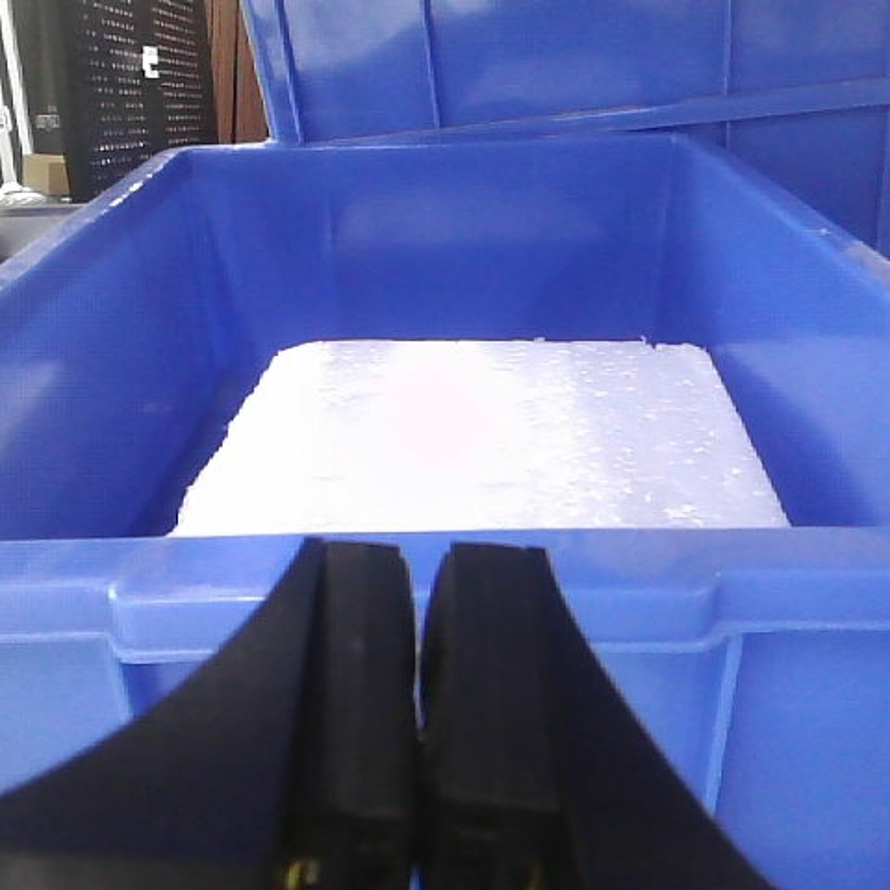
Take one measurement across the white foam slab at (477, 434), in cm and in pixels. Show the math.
Real span ≈ 23.8 cm
Opposite edges: (225, 439), (746, 430)
Span in the image = √((746 − 225)² + (439 − 430)²) = 521 px
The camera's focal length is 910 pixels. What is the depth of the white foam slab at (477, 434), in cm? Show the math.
Distance from the camera = focal length × real span ÷ span in the image = 910 × 23.8 ÷ 521 = 41.6 cm
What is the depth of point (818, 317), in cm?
36.2
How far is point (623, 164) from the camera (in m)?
0.590
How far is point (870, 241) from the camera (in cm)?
62.9
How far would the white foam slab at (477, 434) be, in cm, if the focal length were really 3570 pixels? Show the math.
Distance from the camera = focal length × real span ÷ span in the image = 3570 × 23.8 ÷ 521 = 163.1 cm
